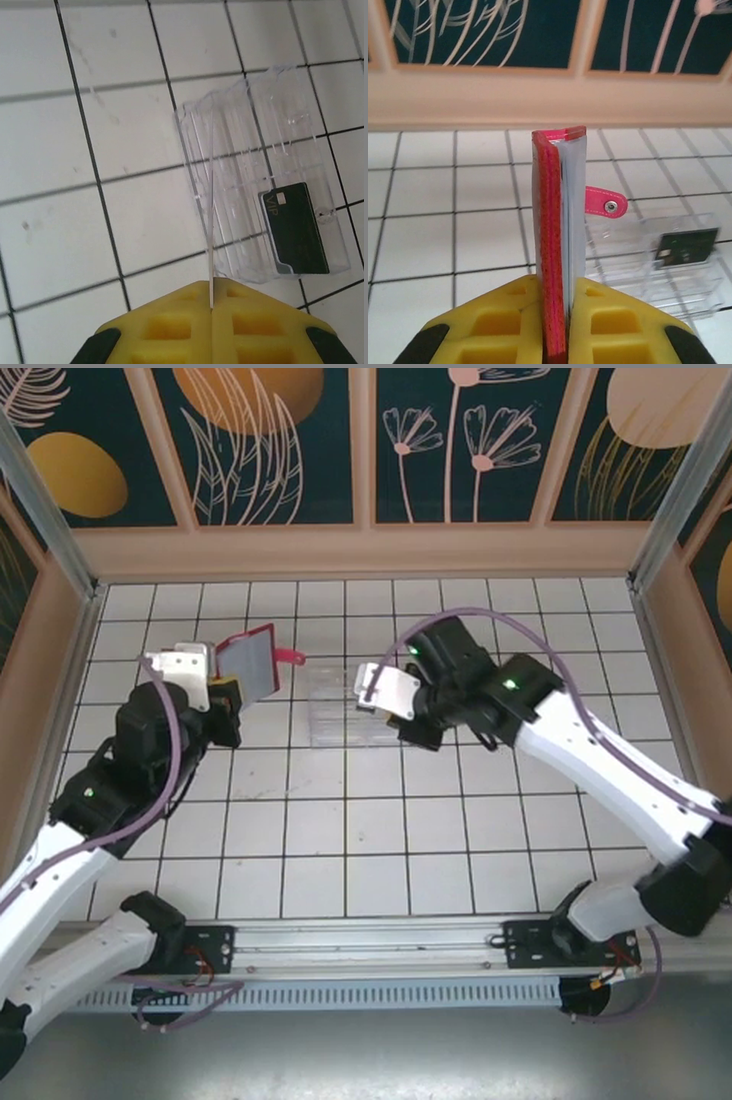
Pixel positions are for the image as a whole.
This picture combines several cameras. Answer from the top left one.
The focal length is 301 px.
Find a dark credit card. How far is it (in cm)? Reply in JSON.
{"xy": [299, 229], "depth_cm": 27.7}
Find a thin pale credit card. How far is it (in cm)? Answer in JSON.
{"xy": [209, 213], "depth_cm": 33.7}
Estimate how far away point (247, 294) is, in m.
0.08
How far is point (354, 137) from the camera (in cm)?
41.9
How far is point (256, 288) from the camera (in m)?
0.35
